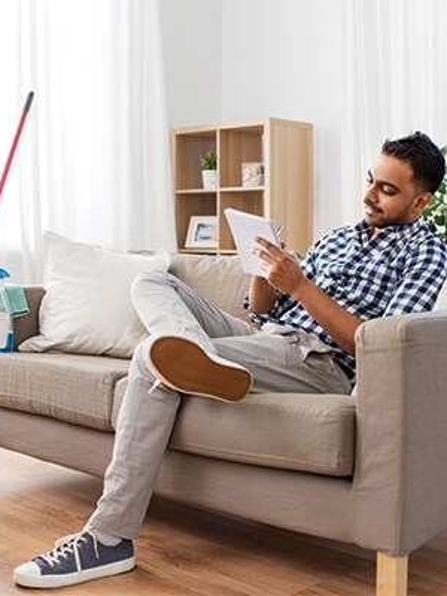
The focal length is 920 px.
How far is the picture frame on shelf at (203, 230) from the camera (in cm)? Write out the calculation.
Edges: (186, 233), (218, 232)
Real span ≈ 16.5 cm
Span in the image = √((218 − 186)² + (233 − 232)²) = 32 px
Distance from the camera = focal length × real span / span in the image = 920 × 16.5 / 32 = 474.4 cm
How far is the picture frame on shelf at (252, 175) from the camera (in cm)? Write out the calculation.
Edges: (252, 161), (252, 188)
Real span ≈ 12.6 cm
Span in the image = 188 − 161 = 27 px
Distance from the camera = focal length × real span / span in the image = 920 × 12.6 / 27 = 429.3 cm
